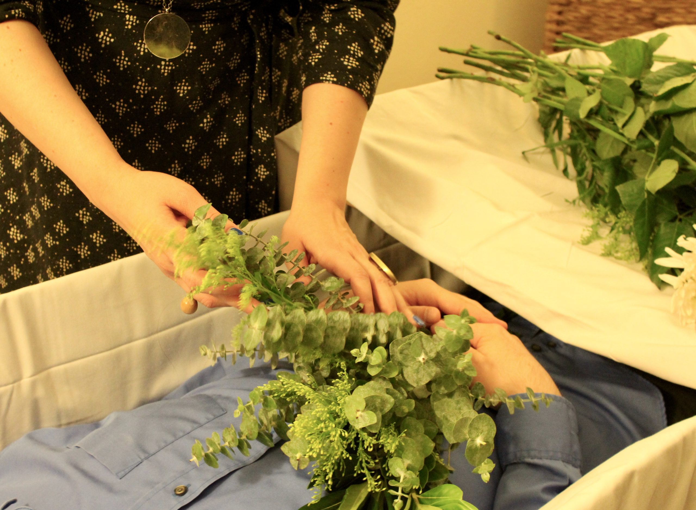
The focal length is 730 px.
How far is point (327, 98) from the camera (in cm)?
91.0
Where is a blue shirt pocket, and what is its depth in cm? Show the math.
Location: (147, 431)
Endpoints: (88, 453), (216, 403)
Apparent span = √((216 - 88)² + (453 - 403)²) = 137 px
Physical span ≈ 14.1 cm
Distance = focal length · physical span / apparent span = 730 · 14.1 / 137 = 75.1 cm
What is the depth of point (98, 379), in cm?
87.2
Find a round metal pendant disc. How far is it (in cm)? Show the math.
Location: (167, 35)
Endpoints: (146, 24), (188, 46)
Apparent span = √((188 - 146)² + (46 - 24)²) = 47 px
Physical span ≈ 5.6 cm
Distance = focal length · physical span / apparent span = 730 · 5.6 / 47 = 87.0 cm
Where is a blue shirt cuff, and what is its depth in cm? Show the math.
Location: (538, 433)
Endpoints: (496, 435), (577, 431)
Apparent span = √((577 - 496)² + (435 - 431)²) = 81 px
Physical span ≈ 8.5 cm
Distance = focal length · physical span / apparent span = 730 · 8.5 / 81 = 76.6 cm
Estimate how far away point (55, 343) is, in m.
0.84
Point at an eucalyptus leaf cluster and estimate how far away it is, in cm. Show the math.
Location: (347, 383)
Endpoints: (179, 255), (486, 481)
Apparent span = √((486 - 179)² + (481 - 255)²) = 381 px
Physical span ≈ 32.4 cm
Distance = focal length · physical span / apparent span = 730 · 32.4 / 381 = 62.1 cm
